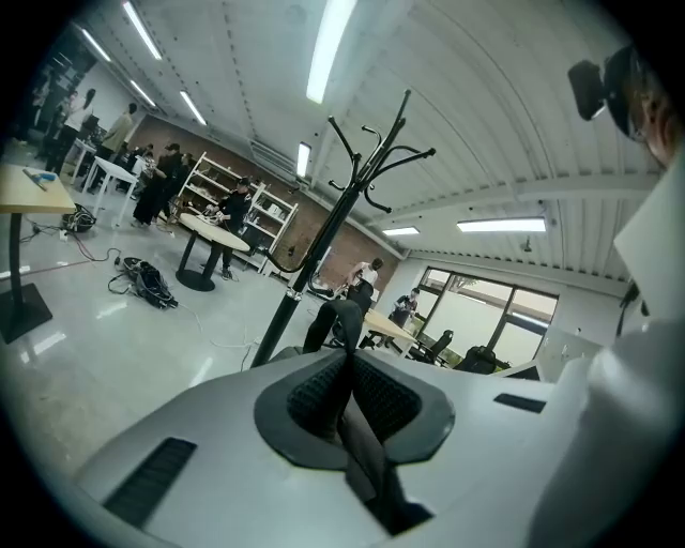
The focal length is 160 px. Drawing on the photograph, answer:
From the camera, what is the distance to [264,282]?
11.052ft

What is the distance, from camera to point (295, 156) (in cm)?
310.9

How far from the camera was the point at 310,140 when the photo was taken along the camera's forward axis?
94.59 inches

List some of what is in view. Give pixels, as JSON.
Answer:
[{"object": "backpack strap", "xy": [362, 443]}]

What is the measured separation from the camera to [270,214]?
360.9 cm

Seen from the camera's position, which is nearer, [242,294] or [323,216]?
[242,294]

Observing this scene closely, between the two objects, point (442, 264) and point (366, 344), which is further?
point (442, 264)

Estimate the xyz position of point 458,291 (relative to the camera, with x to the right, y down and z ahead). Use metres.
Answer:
(2.803, 0.491, 3.534)

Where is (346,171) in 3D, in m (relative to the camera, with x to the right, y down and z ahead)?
(0.011, -2.003, 2.928)

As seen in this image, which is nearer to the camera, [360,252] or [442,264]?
[442,264]

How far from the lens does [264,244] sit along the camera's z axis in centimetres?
372.7

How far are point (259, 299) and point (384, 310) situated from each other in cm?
376.9

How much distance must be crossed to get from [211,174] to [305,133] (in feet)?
9.694

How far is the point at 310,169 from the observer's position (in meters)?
3.268

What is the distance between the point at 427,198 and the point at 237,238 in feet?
9.880

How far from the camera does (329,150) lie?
8.059 feet

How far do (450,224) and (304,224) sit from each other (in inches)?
138.25

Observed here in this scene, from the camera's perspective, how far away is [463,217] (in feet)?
7.411
